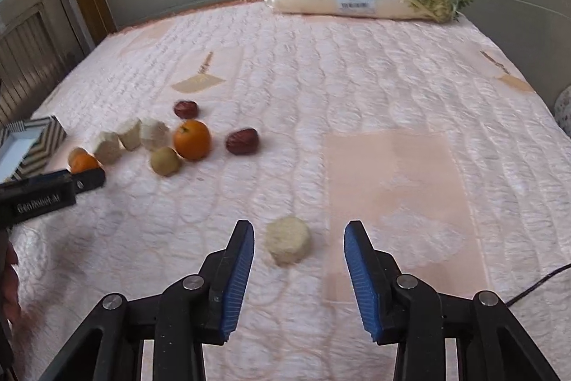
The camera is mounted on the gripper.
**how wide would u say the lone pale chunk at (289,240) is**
Around 2.8 cm.

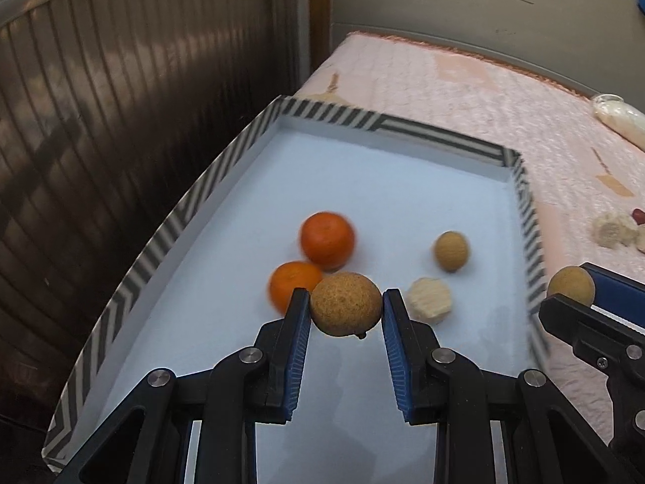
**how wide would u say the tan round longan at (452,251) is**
Around 2.4 cm.

